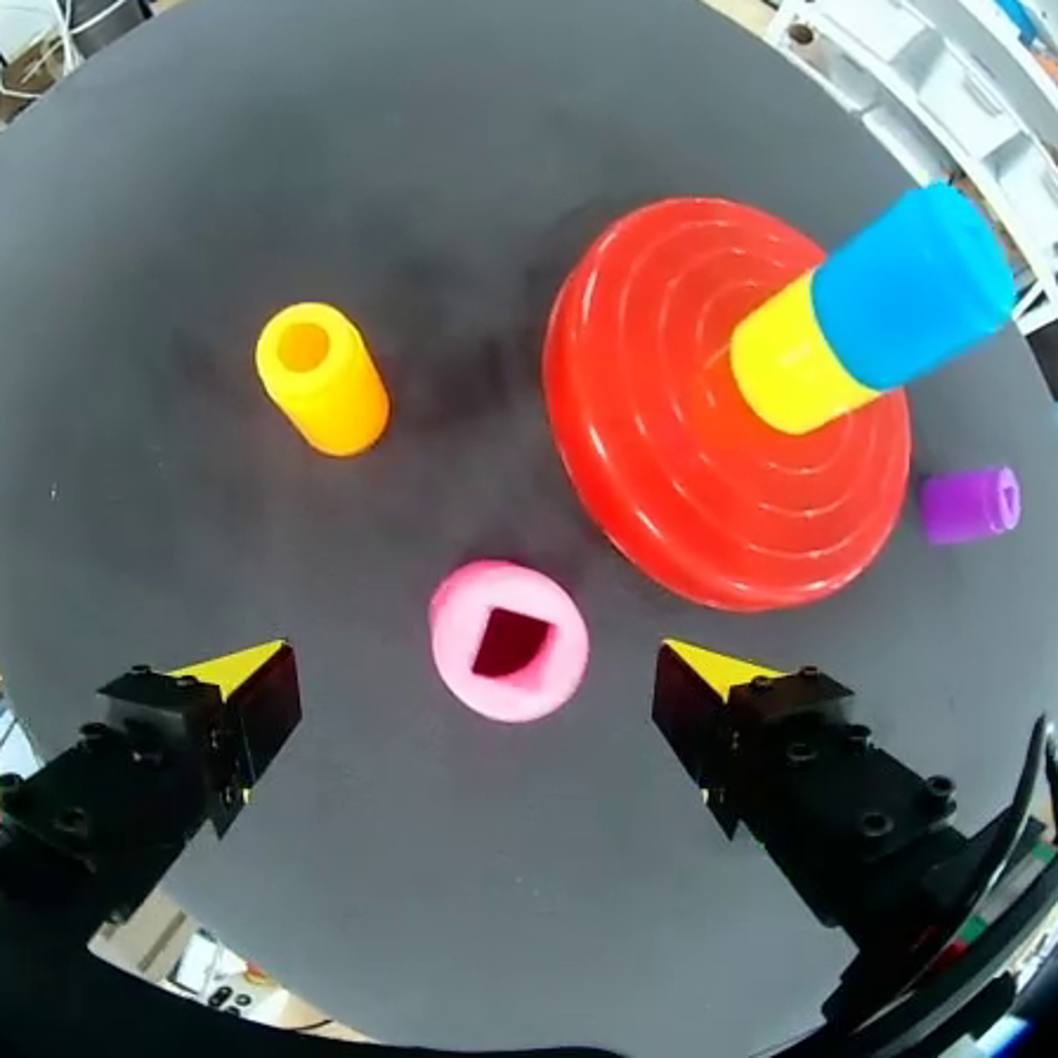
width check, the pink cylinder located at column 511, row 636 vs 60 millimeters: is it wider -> no
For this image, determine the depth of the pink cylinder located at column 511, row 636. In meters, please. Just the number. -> 0.11
